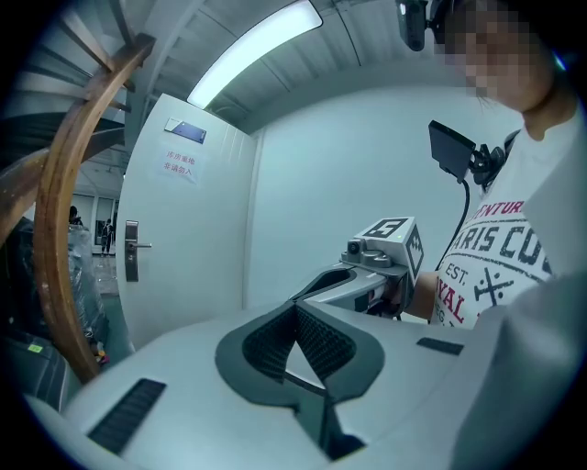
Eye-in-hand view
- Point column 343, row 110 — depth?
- 28.0 in
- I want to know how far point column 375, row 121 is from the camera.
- 24.4 in
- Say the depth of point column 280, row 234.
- 36.9 in
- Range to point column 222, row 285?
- 38.0 in
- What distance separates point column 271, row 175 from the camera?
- 38.8 in
